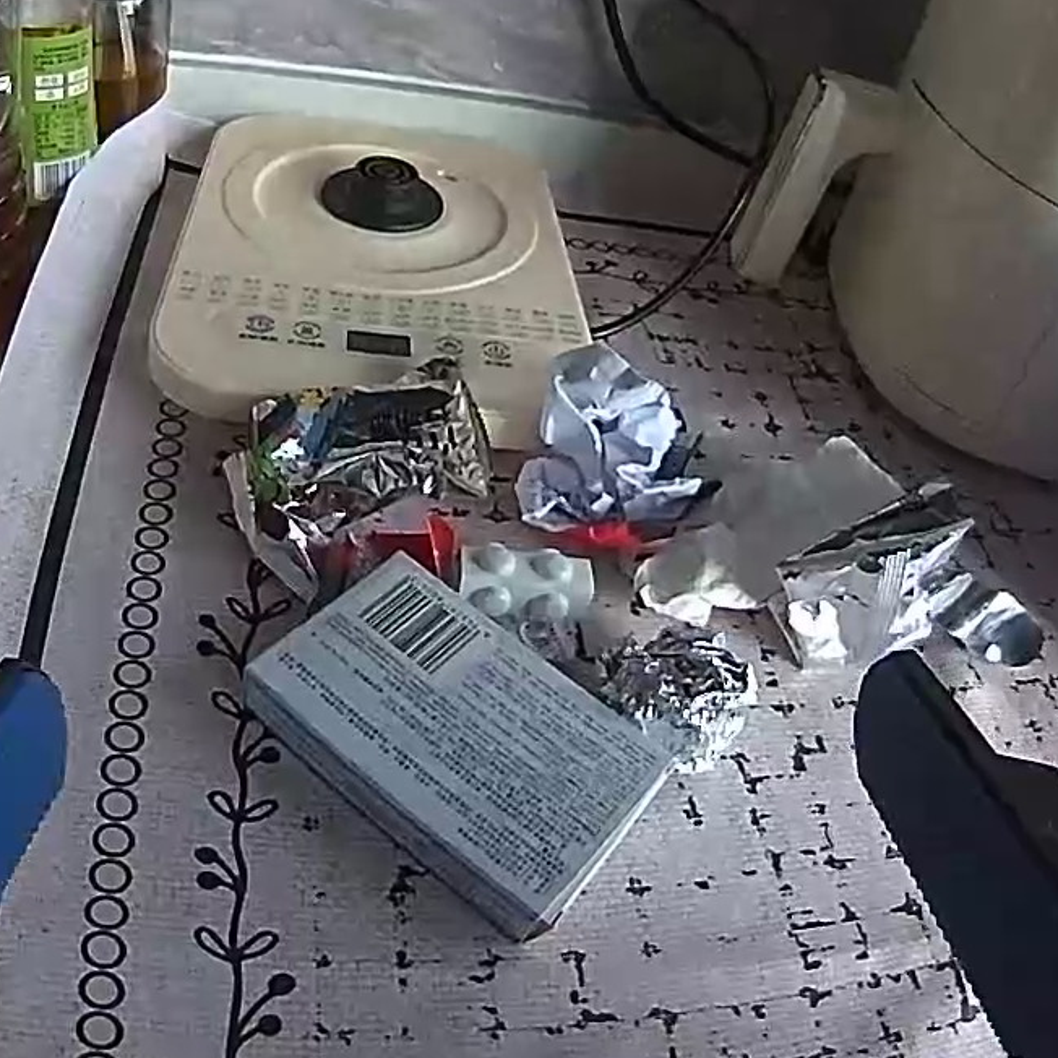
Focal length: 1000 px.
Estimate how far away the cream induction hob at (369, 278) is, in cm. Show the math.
Real size: about 16.8 cm
Edge pixels: (173, 258), (580, 301)
Apparent size = sqrt((580 - 173)^2 + (301 - 258)^2) = 409 px
Depth = focal length * real size / apparent size = 1000 * 16.8 / 409 = 41.1 cm
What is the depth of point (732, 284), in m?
0.513
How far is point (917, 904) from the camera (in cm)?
24.7
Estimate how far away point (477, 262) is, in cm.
42.3
